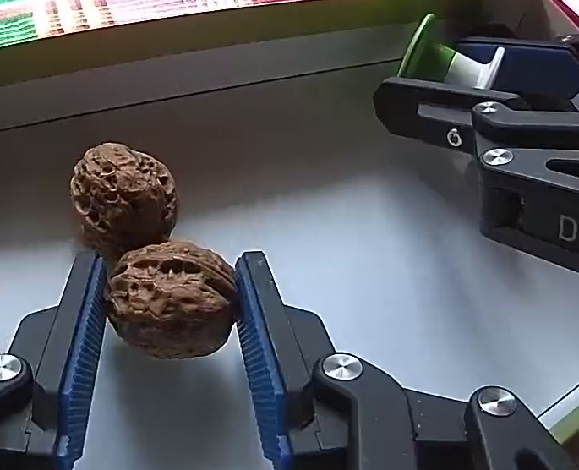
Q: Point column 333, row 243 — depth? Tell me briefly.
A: 6.1 inches or so.
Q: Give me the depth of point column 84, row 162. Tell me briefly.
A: 4.7 inches, roughly.
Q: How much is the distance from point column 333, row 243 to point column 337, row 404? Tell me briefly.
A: I'd say 3.0 inches.
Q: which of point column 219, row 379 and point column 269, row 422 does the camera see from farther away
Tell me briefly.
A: Point column 219, row 379 sits farther back.
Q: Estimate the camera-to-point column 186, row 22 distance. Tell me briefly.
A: About 5.6 inches from the camera.
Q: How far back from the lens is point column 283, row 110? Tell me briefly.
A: Maybe 6.8 inches.
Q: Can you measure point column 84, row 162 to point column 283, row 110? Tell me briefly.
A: They're about 3.0 inches apart.
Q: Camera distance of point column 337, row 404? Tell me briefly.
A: Maybe 3.2 inches.
